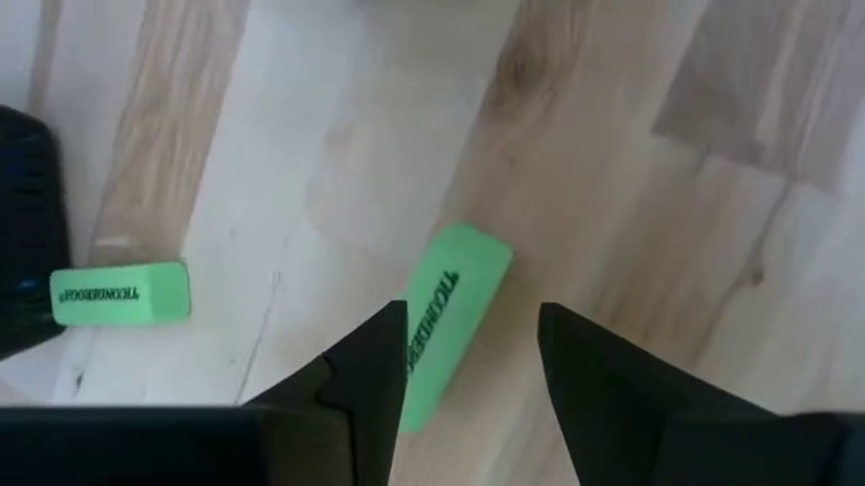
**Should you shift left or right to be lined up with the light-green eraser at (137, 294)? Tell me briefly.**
In this image, the light-green eraser at (137, 294) sits on the gripper's left.

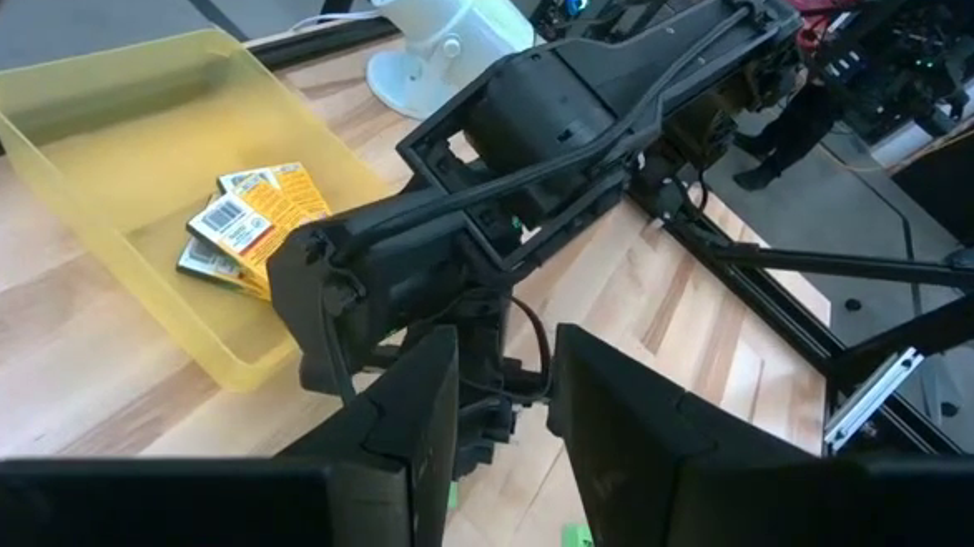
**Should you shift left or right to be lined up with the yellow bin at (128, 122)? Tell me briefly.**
In this image, the yellow bin at (128, 122) sits on the gripper's left.

